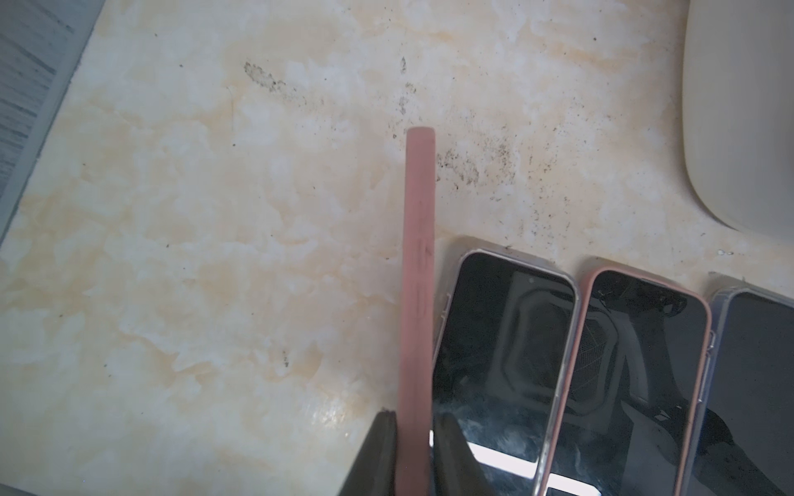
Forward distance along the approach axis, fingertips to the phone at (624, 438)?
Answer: 3.3 centimetres
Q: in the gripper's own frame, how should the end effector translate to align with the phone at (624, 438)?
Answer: right by 12.2 centimetres and down by 6.4 centimetres
